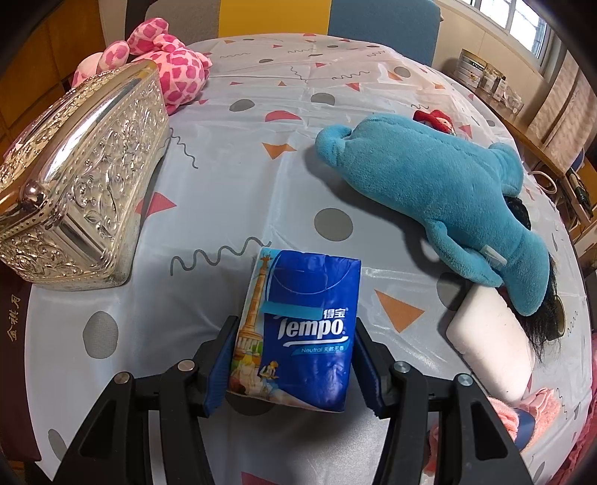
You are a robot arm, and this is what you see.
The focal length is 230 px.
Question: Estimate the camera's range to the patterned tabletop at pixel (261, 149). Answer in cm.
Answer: 18.4

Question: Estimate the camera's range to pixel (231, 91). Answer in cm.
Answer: 24.7

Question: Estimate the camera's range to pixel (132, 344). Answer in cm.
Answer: 10.4

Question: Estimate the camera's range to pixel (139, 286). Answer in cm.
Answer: 12.1

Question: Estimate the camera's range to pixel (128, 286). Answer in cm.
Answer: 12.0

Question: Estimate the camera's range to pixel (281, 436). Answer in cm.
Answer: 9.1

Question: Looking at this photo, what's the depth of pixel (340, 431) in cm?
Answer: 9.3

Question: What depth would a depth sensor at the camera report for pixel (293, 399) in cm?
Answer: 7.8

